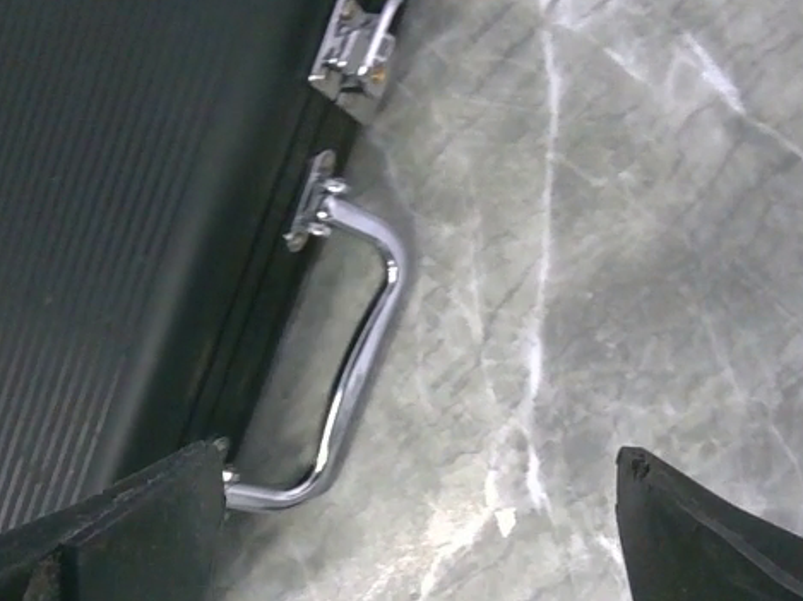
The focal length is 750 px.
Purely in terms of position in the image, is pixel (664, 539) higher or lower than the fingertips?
Lower

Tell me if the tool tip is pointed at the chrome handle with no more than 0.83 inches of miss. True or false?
False

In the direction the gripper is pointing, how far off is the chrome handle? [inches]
4.5 inches

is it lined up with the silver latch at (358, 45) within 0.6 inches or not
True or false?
False

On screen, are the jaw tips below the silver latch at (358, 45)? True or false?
True

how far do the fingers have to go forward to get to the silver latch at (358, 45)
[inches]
5.6 inches

